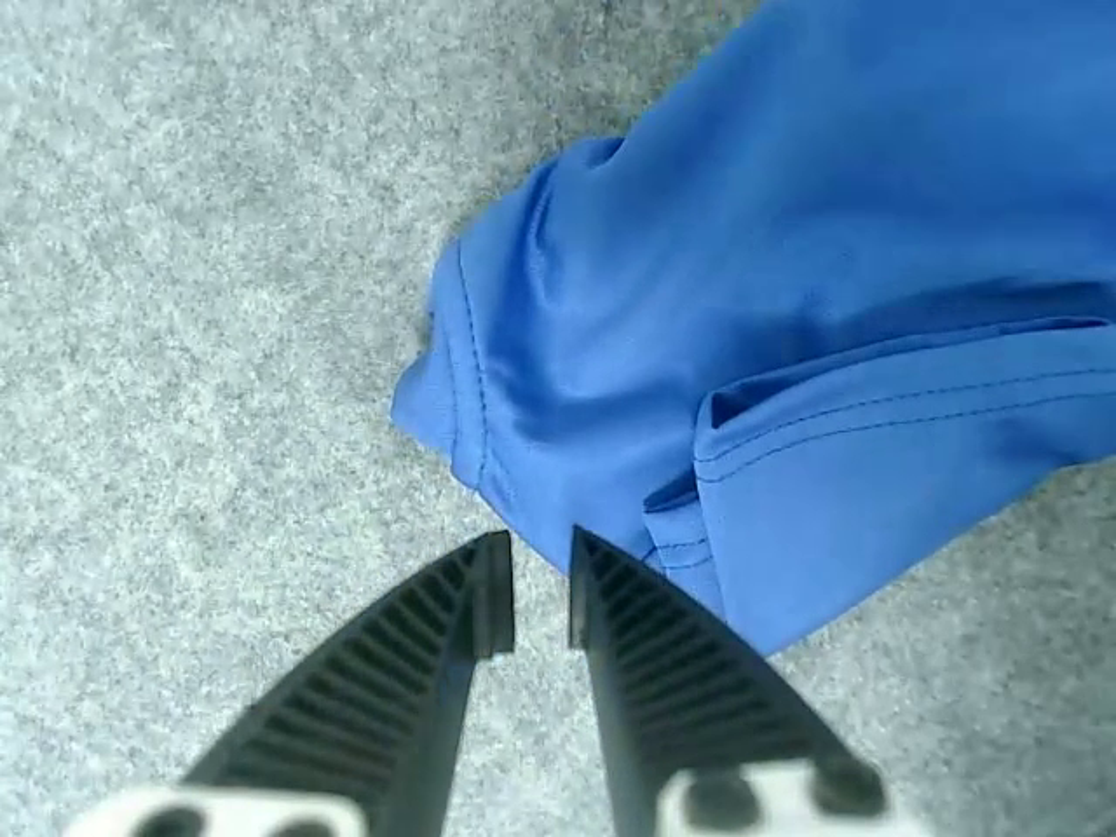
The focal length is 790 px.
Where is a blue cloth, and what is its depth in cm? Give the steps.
Pixel: (773, 335)
Endpoints: (679, 84), (947, 540)
Size in the image = sqrt((947 - 679)^2 + (540 - 84)^2) = 529 px
Actual size ≈ 13.4 cm
Depth = focal length * actual size / size in the image = 790 * 13.4 / 529 = 20.0 cm
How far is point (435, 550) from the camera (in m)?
0.230
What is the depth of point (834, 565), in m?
0.209
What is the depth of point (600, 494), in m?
0.204
